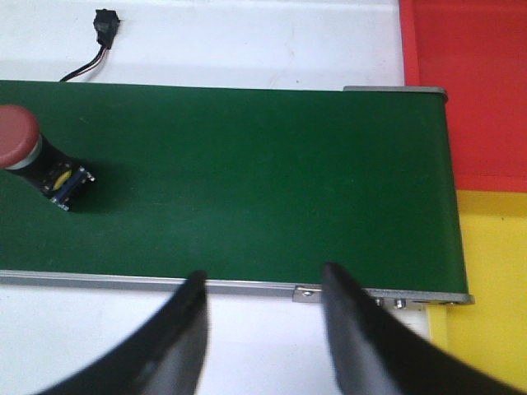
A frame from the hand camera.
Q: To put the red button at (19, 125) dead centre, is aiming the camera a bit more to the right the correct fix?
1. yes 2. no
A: 2
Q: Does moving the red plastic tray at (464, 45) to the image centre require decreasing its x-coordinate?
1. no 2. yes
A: 2
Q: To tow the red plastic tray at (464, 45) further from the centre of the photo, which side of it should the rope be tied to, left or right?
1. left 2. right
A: 2
